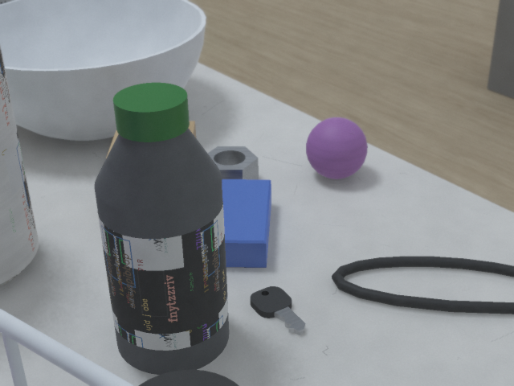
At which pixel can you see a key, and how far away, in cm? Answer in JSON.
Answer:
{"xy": [277, 307], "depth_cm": 38.8}

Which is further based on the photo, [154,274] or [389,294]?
[389,294]

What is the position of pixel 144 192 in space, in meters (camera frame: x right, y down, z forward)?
(-0.045, 0.000, 0.309)

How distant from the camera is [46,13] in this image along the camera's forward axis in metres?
0.63

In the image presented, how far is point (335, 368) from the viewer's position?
355 millimetres

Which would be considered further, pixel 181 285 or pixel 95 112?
pixel 95 112

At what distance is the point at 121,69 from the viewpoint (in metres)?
0.49

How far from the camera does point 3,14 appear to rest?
1.986ft

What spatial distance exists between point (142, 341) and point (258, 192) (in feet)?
0.46

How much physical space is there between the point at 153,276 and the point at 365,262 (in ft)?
0.45

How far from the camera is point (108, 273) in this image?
1.126 feet

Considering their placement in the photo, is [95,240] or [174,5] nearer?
[95,240]

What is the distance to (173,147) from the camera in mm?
311

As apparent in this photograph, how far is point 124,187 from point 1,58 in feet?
0.38

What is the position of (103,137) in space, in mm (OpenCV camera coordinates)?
(-109, -40, 549)

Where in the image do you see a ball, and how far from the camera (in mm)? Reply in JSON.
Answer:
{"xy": [336, 148], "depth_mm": 481}

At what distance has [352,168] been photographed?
48.9 cm

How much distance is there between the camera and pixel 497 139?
1.94 meters

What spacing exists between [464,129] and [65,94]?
1.64 meters
